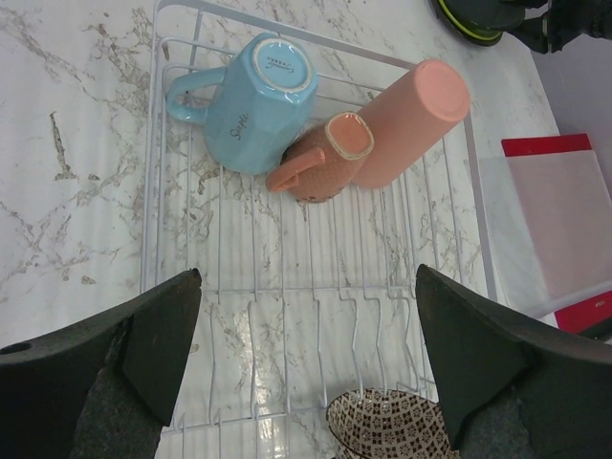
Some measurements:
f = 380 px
- Would it be a mistake to describe the light blue cup located at x=253, y=106 as being to the right of the tall salmon cup located at x=411, y=119 in this photo?
- Yes.
- Quick one: tapping the tall salmon cup located at x=411, y=119 to move it nearer the light blue cup located at x=253, y=106. right or left side, as seen in the image?
- Right.
